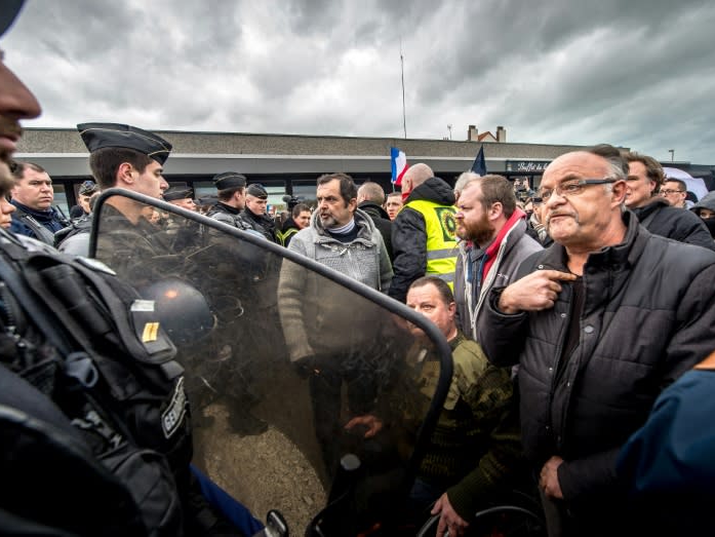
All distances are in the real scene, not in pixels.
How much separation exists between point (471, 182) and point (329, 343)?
2.31 metres

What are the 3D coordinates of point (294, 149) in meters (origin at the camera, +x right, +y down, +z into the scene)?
(-3.25, -6.23, 17.52)

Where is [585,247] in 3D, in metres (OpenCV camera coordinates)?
(1.08, -0.10, 1.56)

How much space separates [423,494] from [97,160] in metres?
2.60

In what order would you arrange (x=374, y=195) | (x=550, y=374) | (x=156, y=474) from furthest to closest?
(x=374, y=195)
(x=550, y=374)
(x=156, y=474)

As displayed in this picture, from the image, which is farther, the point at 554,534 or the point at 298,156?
the point at 298,156

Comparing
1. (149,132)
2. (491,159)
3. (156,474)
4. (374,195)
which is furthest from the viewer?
(491,159)

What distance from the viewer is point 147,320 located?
906 millimetres

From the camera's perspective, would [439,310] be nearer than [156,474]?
No

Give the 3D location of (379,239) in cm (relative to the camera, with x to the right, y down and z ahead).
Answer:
(20, -27, 306)

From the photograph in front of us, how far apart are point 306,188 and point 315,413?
1726 cm

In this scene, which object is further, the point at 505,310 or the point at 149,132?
the point at 149,132

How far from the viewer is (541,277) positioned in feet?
4.97

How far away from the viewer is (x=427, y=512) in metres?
1.79

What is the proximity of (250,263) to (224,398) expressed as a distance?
0.50m

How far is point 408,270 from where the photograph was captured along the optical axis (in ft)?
9.74

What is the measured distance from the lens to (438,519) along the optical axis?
5.72 ft

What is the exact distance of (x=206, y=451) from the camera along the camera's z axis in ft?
3.90

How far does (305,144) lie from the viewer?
1788cm

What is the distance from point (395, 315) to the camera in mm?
741

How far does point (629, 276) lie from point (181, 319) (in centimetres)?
172

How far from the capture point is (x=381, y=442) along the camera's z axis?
816 mm

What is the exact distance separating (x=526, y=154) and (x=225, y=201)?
1012 inches
